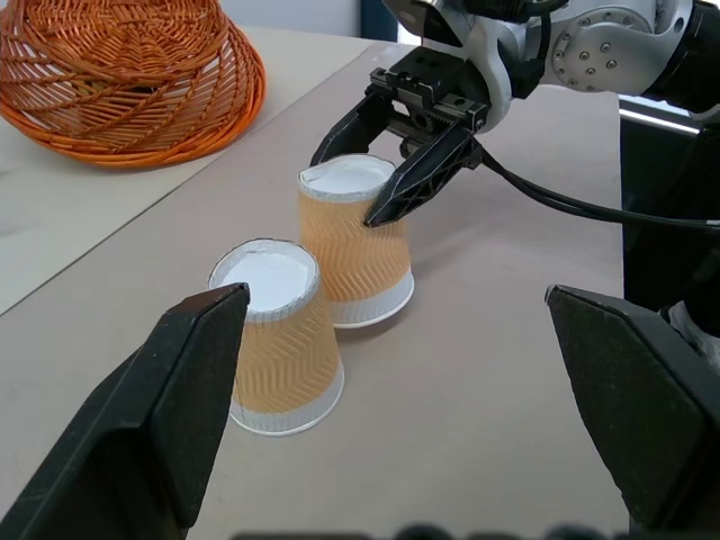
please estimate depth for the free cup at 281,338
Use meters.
0.196 m or so.
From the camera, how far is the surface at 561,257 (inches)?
It's about 13.0 in away.
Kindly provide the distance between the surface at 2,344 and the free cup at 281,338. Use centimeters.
Somewhere around 20.6 cm.
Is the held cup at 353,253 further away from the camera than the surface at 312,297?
yes
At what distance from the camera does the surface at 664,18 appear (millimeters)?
I'd say 249 mm.
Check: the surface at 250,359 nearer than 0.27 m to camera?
yes
